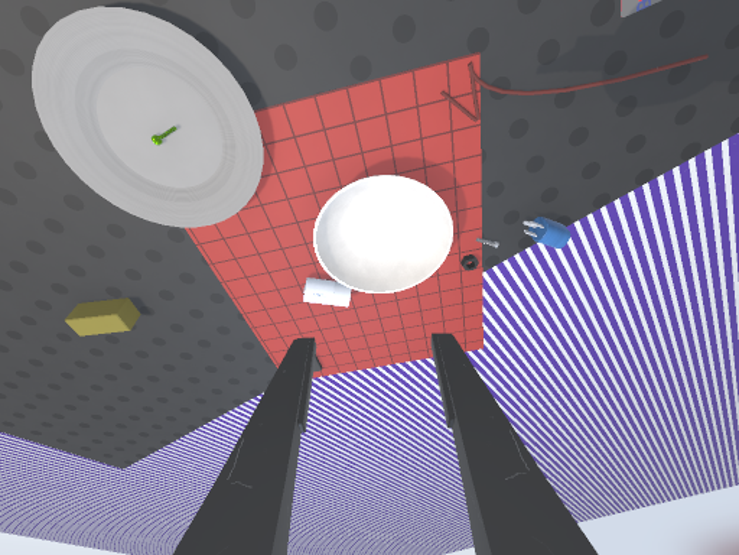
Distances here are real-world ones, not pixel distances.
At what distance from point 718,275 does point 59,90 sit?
6.703ft

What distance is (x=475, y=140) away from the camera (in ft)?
1.210

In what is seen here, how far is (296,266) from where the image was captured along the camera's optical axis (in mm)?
464

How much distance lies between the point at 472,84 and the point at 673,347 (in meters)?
2.053

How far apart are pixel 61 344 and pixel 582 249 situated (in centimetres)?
150.5

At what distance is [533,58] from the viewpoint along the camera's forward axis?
323 mm

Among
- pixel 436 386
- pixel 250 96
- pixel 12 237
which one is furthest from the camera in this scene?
pixel 436 386

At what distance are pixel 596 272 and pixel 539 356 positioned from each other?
534mm

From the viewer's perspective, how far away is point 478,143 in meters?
0.371

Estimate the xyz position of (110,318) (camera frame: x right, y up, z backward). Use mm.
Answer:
(-346, -55, -463)

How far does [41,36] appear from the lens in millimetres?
296

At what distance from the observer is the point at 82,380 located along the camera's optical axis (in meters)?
0.602

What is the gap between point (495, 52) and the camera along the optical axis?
12.55 inches

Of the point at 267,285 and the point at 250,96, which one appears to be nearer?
the point at 250,96

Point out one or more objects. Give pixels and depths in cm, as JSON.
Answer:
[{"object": "bolt", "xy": [158, 139], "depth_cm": 34.3}, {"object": "plug", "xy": [547, 231], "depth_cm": 40.9}, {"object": "plate", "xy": [139, 97], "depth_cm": 32.4}, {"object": "bowl", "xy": [383, 234], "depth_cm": 43.4}, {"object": "battery", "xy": [326, 292], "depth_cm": 45.8}, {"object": "nut", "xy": [471, 265], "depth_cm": 47.2}]

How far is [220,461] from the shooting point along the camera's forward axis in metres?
2.290

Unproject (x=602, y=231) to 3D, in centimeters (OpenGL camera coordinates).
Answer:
(84.5, 16.5, -125.5)

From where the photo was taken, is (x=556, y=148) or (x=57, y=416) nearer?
(x=556, y=148)
